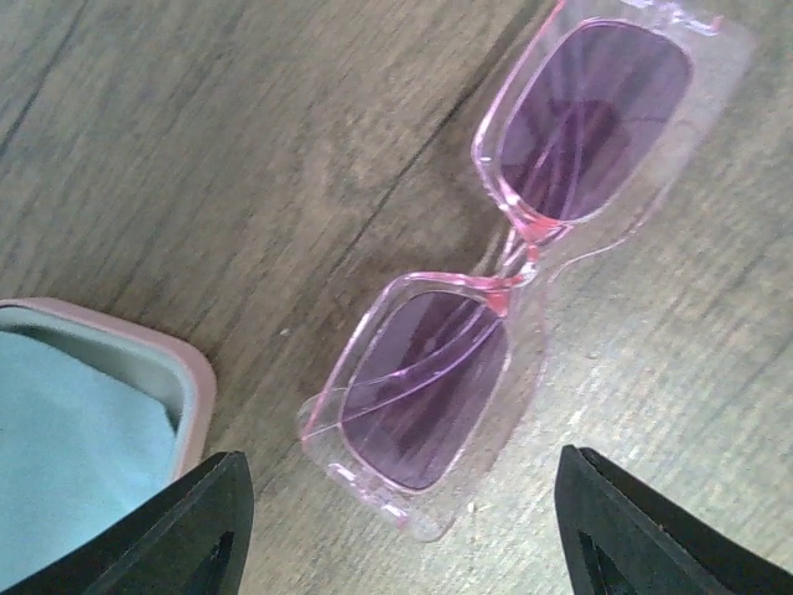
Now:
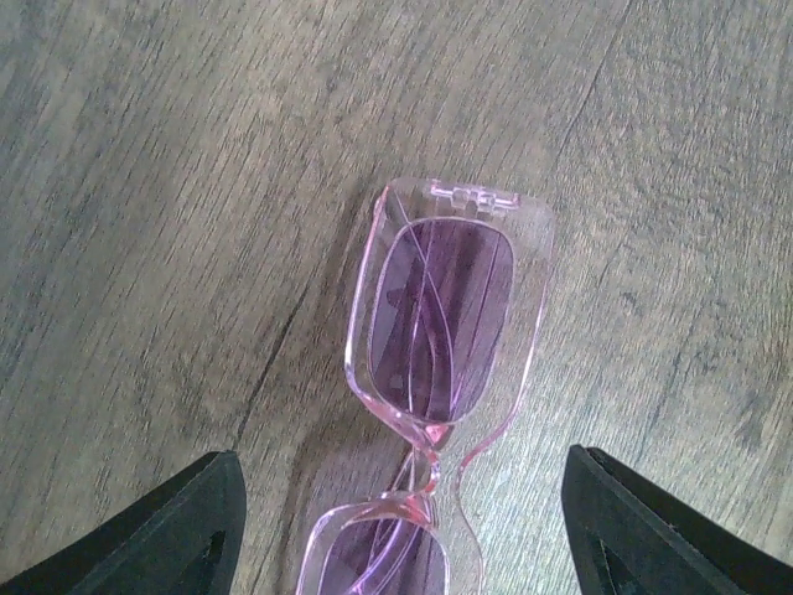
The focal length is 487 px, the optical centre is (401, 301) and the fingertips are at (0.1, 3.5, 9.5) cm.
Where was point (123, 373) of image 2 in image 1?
[288, 119]
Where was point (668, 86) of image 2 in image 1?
out of view
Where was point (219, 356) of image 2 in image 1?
[381, 125]
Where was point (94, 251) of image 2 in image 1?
out of view
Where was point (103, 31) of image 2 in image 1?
out of view
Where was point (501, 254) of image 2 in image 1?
[680, 77]
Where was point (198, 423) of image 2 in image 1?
[344, 185]
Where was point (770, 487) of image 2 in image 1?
out of view
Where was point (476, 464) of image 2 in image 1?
[574, 268]
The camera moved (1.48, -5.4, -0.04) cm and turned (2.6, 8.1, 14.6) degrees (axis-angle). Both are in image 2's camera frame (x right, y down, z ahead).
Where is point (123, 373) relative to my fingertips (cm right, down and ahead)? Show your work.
Same point in image 1: (288, 119)
Lens distortion: small
Corrected for the turn = (288, 119) rotated by (-2.6, -8.1, -14.6) degrees = (174, 179)
Disparity in y = 179 - 373 = -194 px
Pixels from centre = 179 - 301 = -122 px
Depth = (focal length × move down - pixels from centre × move ahead) / disparity = (487 × (-5.4) - (-122) × (-0.04)) / (-194) = (-2629.8 - 4.88) / (-194) = -2634.68 / (-194) = 13.6 cm
Right of the camera = (x - centre x) × depth / focal length = (123 - 401) × 13.6 / 487 = -7.8 cm
Down from the camera = (y - centre y) × depth / focal length = (373 - 301) × 13.6 / 487 = 2.0 cm
From the fingertips = (right, down, depth) - fingertips = (-7.8, 2.0, 13.6) - (0.1, 3.5, 9.5) = (-7.9, -1.5, 4.1) cm
If I closed now, would that point be between the fingertips? no
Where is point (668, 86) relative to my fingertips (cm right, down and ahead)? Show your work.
Same point in image 1: out of view, so can't triangulate
Estimated depth ≈ 15.0 cm
Right of the camera = (x - centre x) × depth / focal length = (668 - 401) × 15.0 / 487 = 8.2 cm
Down from the camera = (y - centre y) × depth / focal length = (86 - 301) × 15.0 / 487 = -6.6 cm
From the fingertips = (right, down, depth) - fingertips = (8.2, -6.6, 15.0) - (0.1, 3.5, 9.5) = (8.1, -10.1, 5.5) cm
If I closed now, would that point be between the fingertips? no
